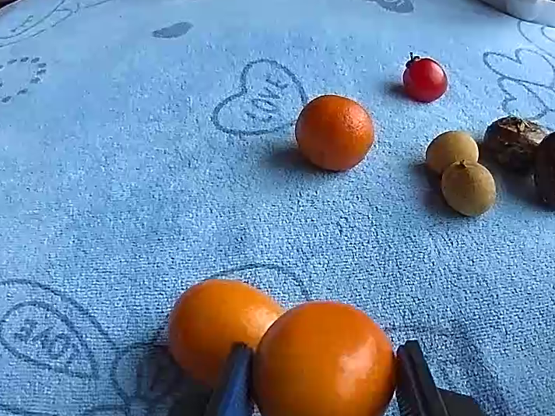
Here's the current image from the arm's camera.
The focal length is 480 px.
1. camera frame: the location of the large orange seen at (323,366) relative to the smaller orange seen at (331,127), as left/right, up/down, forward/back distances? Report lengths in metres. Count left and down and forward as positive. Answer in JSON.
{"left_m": 0.004, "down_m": 0.080, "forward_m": -0.121}
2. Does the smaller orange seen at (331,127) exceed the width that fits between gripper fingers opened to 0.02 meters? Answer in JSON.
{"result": true}
